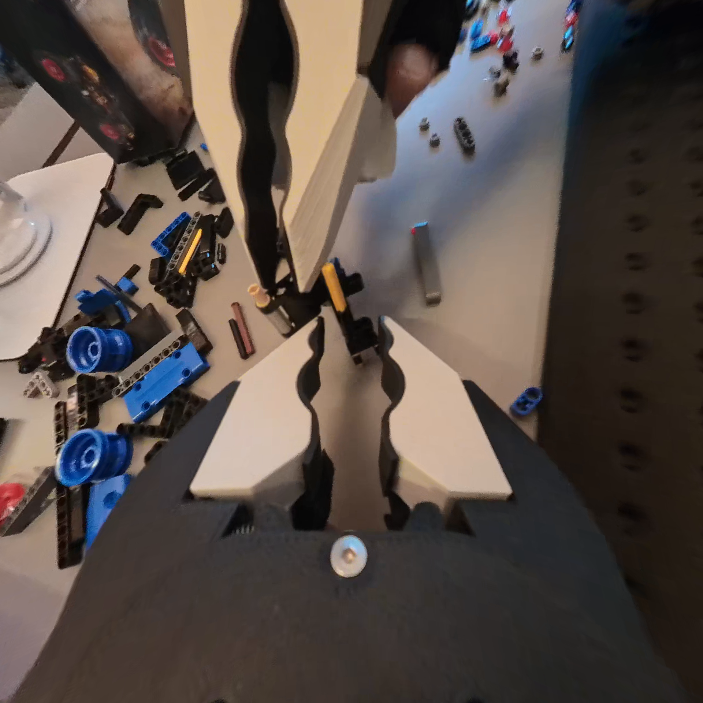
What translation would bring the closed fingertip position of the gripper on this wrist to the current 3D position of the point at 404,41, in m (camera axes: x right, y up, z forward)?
(0.017, 0.085, -0.056)

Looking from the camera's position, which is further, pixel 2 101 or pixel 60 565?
pixel 2 101

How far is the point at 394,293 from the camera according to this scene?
17.8cm

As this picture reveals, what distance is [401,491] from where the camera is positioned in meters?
0.072

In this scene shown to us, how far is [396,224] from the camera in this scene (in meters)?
0.195

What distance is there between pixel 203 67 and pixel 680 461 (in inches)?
8.33

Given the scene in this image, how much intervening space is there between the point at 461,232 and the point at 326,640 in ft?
0.636

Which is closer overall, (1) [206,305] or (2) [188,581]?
(2) [188,581]

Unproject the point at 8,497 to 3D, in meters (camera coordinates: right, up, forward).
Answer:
(-0.213, -0.090, 0.183)

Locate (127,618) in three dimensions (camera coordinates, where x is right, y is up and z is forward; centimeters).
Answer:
(-3.2, -3.8, 4.2)

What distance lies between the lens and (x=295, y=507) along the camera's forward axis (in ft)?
0.480

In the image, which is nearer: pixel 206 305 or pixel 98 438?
pixel 98 438

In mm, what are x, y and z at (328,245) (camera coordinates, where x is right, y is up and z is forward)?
(-8, 38, 106)

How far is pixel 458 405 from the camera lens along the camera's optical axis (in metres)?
0.084

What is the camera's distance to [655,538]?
0.100 meters

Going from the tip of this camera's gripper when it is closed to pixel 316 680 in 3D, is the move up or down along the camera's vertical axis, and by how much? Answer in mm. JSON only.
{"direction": "down", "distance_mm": 57}

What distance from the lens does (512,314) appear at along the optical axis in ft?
0.515

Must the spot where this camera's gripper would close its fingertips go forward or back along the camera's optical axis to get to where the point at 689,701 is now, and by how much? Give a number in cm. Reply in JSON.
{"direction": "back", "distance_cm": 6.5}

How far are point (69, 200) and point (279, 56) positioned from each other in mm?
320

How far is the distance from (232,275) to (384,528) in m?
0.187

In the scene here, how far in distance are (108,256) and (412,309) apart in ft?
0.868

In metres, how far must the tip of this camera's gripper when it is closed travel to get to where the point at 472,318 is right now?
0.067

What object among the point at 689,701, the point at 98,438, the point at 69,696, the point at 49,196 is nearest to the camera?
the point at 69,696

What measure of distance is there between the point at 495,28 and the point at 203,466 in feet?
1.192

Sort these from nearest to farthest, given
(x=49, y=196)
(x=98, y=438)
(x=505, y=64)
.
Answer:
(x=98, y=438) → (x=505, y=64) → (x=49, y=196)

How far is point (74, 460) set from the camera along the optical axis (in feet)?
0.574

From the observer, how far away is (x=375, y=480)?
0.146 m
